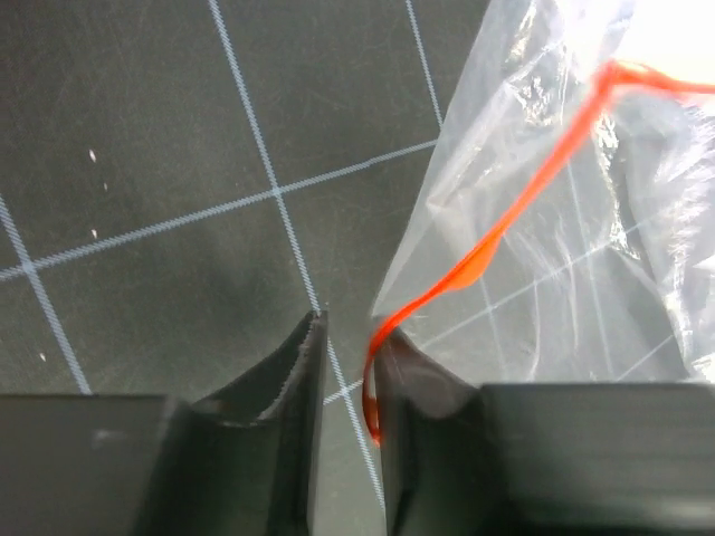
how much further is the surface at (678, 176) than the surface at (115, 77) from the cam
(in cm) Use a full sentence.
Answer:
Relative to the camera, the surface at (678, 176) is deeper than the surface at (115, 77) by 20.5 cm.
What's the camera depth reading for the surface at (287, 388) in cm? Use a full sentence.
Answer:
Relative to the camera, the surface at (287, 388) sits at a depth of 8.4 cm.
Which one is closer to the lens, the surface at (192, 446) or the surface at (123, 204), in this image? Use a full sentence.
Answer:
Depth-wise, of the surface at (192, 446) and the surface at (123, 204), the nearer is the surface at (192, 446).
